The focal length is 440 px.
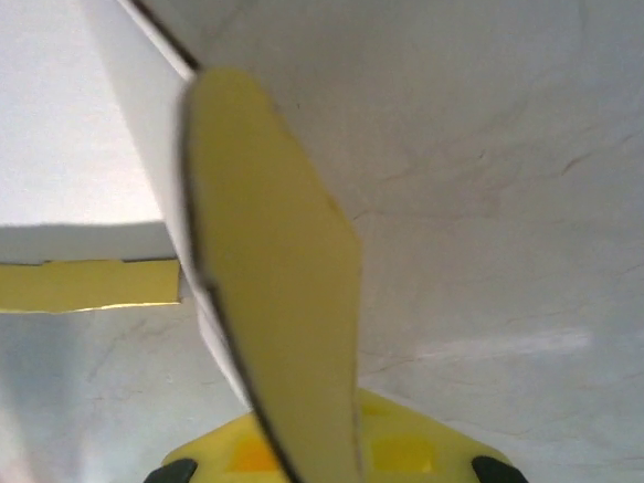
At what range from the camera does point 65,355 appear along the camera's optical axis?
0.36 meters

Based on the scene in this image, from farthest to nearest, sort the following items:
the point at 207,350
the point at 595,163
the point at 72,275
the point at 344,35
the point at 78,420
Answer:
1. the point at 78,420
2. the point at 207,350
3. the point at 72,275
4. the point at 344,35
5. the point at 595,163

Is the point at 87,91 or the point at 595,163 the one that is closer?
the point at 595,163

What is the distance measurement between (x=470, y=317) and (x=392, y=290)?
0.04 meters

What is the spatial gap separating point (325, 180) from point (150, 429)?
25.9cm

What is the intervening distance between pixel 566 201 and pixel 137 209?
0.23m

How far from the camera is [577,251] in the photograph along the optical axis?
18.9cm

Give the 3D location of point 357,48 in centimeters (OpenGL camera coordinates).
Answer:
(1.7, 9.0, -20.4)

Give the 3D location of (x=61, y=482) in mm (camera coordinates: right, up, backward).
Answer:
(-261, -241, -429)

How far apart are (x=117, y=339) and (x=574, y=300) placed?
0.31 metres

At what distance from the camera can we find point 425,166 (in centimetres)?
20.6

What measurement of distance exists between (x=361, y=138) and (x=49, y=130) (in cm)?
18.3

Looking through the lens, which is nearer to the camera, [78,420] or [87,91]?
[87,91]

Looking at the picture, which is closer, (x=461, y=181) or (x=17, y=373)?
(x=461, y=181)

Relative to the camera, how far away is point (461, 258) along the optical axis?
21.1 cm

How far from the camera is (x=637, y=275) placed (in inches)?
7.18

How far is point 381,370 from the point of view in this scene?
0.807 feet

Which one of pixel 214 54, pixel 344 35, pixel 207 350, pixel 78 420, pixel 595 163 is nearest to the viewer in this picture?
pixel 595 163

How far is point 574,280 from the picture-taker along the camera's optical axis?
193 millimetres

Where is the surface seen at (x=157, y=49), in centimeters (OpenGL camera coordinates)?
(-9.3, 10.8, -24.5)

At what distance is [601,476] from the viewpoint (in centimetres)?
21.1

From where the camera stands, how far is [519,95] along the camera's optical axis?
18.3 cm

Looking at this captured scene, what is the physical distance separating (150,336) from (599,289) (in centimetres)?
28.2
